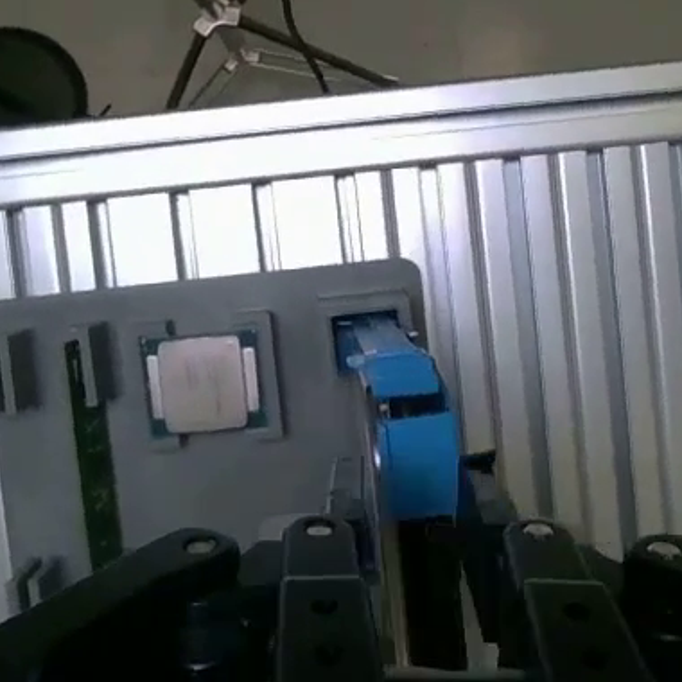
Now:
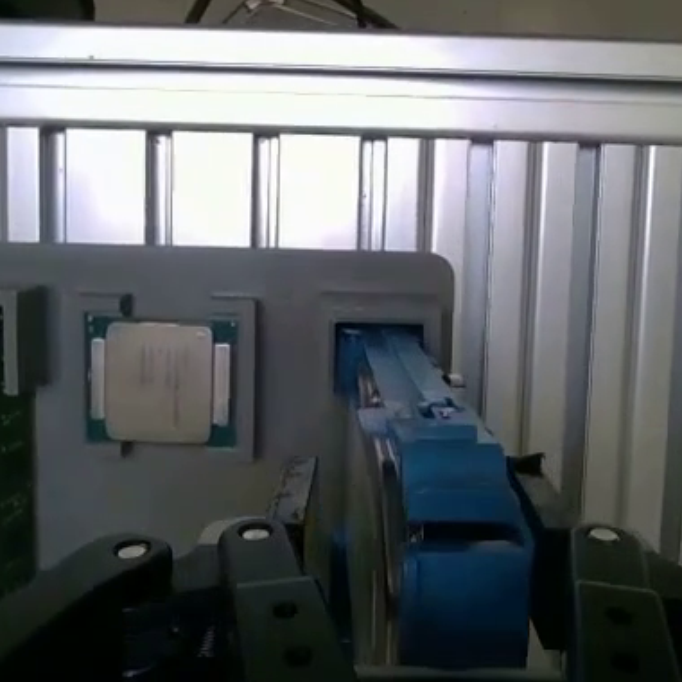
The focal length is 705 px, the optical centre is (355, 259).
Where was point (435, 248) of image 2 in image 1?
[403, 254]
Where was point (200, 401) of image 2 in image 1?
[236, 394]
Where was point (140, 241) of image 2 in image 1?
[174, 278]
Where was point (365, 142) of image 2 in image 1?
[338, 179]
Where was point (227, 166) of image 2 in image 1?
[234, 211]
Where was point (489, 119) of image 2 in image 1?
[429, 149]
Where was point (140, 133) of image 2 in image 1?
[164, 195]
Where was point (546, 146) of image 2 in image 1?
[478, 164]
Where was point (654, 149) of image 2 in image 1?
[562, 156]
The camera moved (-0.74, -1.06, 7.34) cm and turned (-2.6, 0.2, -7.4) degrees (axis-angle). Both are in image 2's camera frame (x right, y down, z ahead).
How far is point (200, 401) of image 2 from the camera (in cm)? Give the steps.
Same point in image 1: (236, 394)
Lens distortion: small
Corrected for the turn = (236, 394) rotated by (2.6, -0.2, 7.4) degrees = (220, 345)
Disparity in y = 345 - 401 = -56 px
Pixels from centre = 345 - 259 = 86 px
Depth = (focal length * move down - pixels from centre * move ahead) / disparity = (705 * (-1.06) - 86 * 7.34) / (-56) = (-747.3 - 631.24) / (-56) = -1378.54 / (-56) = 24.6 cm
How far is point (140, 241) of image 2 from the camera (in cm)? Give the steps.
Same point in image 1: (174, 278)
Lens distortion: small
Corrected for the turn = (174, 278) rotated by (2.6, -0.2, 7.4) degrees = (172, 222)
Disparity in x = 172 - 140 = 32 px
Pixels from centre = 172 - 355 = -183 px
Depth = (focal length * move right - pixels from centre * move ahead) / disparity = (705 * (-0.74) - (-183) * 7.34) / 32 = (-521.7 - (-1343.22)) / 32 = 821.52 / 32 = 25.7 cm
